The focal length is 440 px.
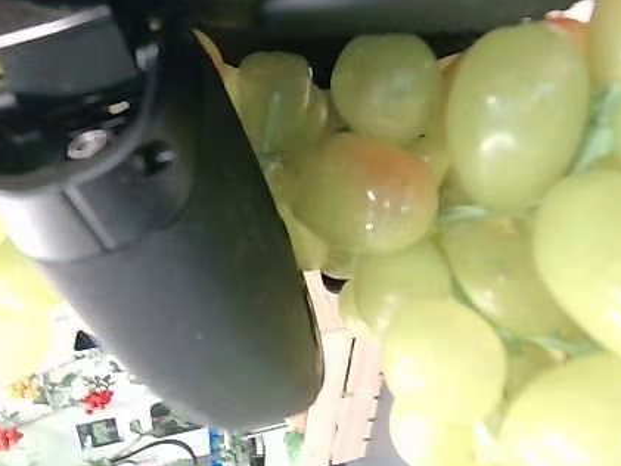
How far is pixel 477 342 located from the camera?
0.295 ft

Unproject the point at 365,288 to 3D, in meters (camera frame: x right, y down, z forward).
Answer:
(0.012, 0.012, 0.099)

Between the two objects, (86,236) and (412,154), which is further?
(412,154)

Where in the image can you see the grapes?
[503, 273]

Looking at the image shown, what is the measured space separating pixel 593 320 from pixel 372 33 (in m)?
0.06

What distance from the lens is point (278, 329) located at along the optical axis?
85mm

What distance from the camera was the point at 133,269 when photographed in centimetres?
6.1

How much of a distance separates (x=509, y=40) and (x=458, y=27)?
0.01 metres

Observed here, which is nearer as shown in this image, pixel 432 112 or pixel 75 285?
pixel 75 285

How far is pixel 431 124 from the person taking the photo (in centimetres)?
8.9

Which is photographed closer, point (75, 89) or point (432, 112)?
point (75, 89)

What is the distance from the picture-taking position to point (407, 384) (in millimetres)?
90

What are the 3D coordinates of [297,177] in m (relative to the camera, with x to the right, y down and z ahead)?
(-0.003, -0.012, 0.097)

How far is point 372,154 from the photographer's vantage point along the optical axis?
89 mm

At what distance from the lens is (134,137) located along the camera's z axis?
0.05 meters

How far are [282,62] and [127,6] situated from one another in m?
0.05

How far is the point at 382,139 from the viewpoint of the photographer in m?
0.09

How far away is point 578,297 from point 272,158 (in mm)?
64
